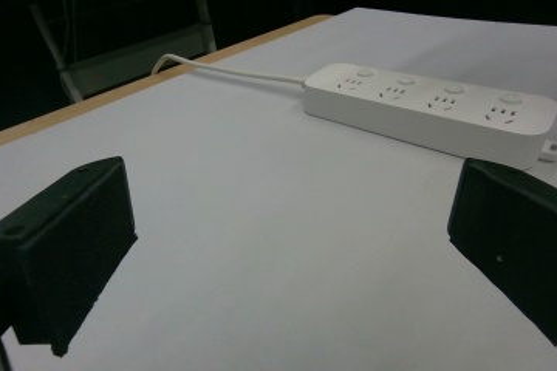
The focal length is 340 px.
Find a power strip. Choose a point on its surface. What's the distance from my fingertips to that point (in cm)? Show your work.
Where the fingertips would meet: pixel (296, 191), depth ≈ 11.2 cm
Power strip: pixel (468, 119), depth ≈ 25.1 cm
Ahead = object depth - fingertip depth = 25.1 - 11.2 = 13.9 cm
Right of the fingertips ≈ 14.2 cm
Down from the fingertips ≈ -5.2 cm
Straight-line distance = √(ahead² + right² + down²) = √(13.9² + 14.2² + (-5.2)²) = 20.5 cm
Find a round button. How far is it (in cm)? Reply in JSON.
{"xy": [511, 98], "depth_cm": 26.6}
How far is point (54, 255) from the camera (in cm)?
6.1
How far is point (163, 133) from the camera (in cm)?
35.3
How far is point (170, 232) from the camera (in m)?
0.238
